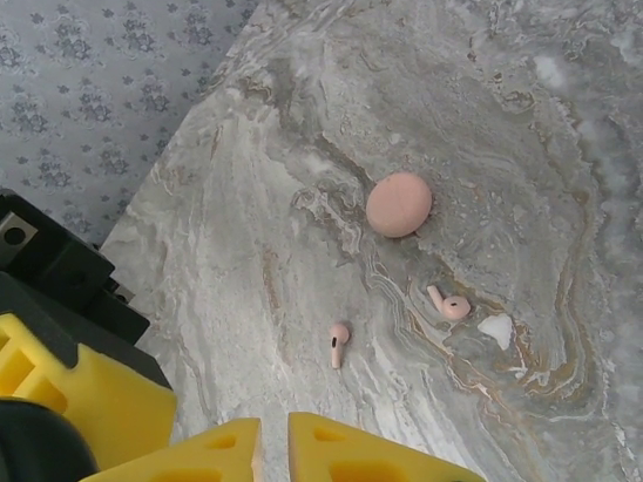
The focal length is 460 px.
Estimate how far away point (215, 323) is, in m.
0.457
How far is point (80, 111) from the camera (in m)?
0.641
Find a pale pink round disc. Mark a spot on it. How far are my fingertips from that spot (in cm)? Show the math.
Where the fingertips would meet: pixel (274, 435), depth ≈ 9.3 cm
Pale pink round disc: pixel (399, 203), depth ≈ 32.9 cm
Forward = object depth − fingertip depth = 32.9 − 9.3 = 23.6 cm
Right of the fingertips ≈ 9.3 cm
Down from the fingertips ≈ -7.8 cm
Distance = √(forward² + right² + down²) = √(23.6² + 9.3² + (-7.8)²) = 26.5 cm
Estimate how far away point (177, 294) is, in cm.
51.9
